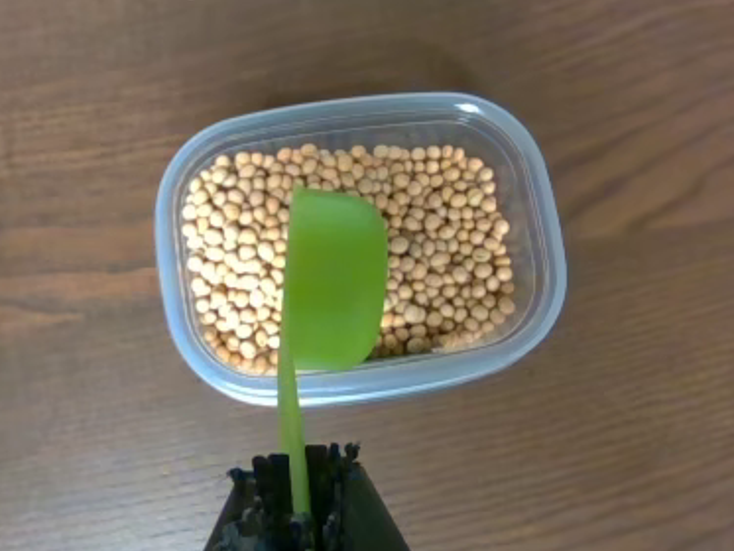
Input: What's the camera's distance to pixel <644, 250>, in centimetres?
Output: I'd say 35.5 centimetres.
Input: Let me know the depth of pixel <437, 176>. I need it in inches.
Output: Depth: 11.7 inches.
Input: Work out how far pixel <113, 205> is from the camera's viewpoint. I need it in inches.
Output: 12.5 inches.
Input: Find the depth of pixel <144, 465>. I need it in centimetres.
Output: Estimated at 29.7 centimetres.
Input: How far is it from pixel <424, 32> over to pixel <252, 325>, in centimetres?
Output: Roughly 20.0 centimetres.
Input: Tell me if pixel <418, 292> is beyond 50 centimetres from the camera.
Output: no
